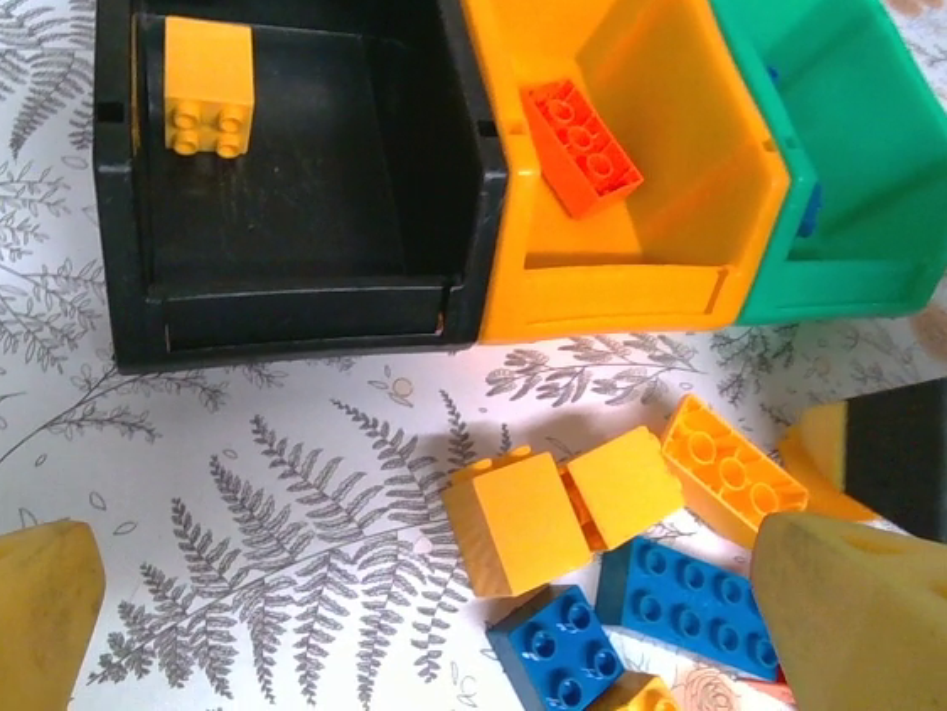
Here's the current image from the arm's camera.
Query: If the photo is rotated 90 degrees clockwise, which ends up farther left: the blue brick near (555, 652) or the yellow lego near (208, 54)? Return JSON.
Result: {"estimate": "the blue brick"}
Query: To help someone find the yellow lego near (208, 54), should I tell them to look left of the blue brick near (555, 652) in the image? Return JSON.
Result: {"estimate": "yes"}
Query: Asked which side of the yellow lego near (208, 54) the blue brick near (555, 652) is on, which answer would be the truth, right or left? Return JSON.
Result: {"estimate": "right"}
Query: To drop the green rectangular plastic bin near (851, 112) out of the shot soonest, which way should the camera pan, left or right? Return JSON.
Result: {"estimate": "left"}
